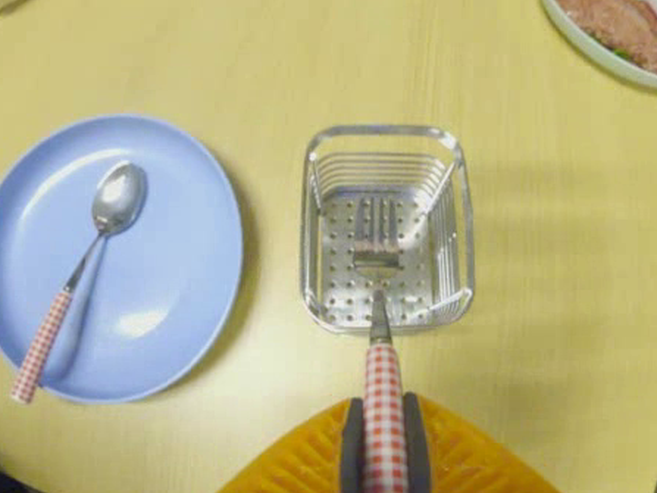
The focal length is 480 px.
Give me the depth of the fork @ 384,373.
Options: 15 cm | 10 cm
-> 15 cm
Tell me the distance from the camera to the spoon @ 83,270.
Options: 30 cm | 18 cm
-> 30 cm
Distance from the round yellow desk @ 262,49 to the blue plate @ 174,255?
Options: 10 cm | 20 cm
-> 20 cm
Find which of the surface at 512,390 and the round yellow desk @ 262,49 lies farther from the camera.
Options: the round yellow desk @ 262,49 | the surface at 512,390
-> the round yellow desk @ 262,49
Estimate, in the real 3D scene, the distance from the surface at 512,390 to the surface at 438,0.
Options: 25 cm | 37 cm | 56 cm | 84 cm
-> 37 cm
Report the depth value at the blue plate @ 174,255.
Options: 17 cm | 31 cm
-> 31 cm
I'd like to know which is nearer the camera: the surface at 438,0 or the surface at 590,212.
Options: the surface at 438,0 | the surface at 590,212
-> the surface at 590,212
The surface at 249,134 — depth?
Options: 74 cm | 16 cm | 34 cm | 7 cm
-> 34 cm
